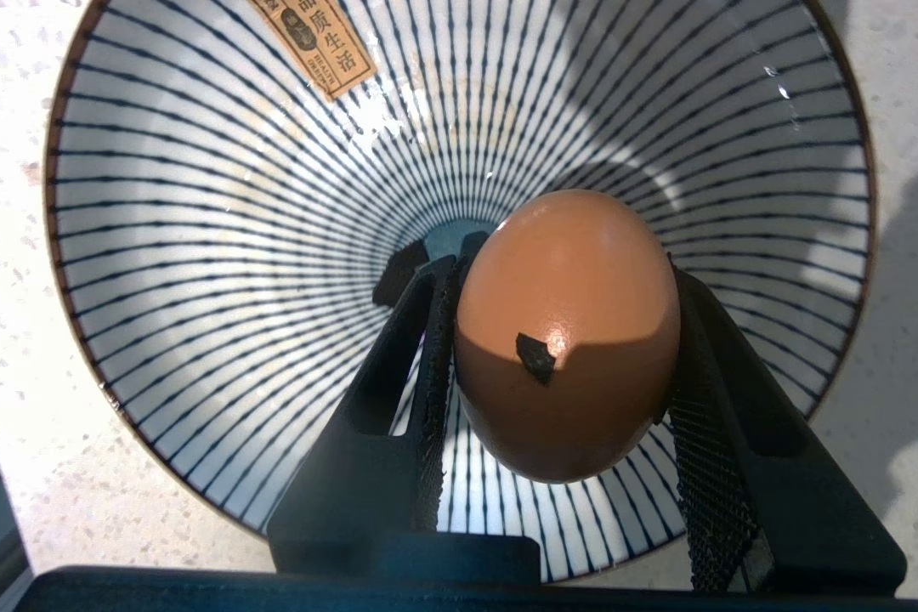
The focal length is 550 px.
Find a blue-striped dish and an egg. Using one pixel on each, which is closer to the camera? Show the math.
Blue-striped dish: pixel (241, 192), depth ~ 13.7 cm
Egg: pixel (569, 315), depth ~ 8.5 cm
Compare the depths: 8.5 < 13.7
Answer: egg
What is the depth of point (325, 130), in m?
0.134
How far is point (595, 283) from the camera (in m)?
0.086
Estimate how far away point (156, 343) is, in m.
0.140
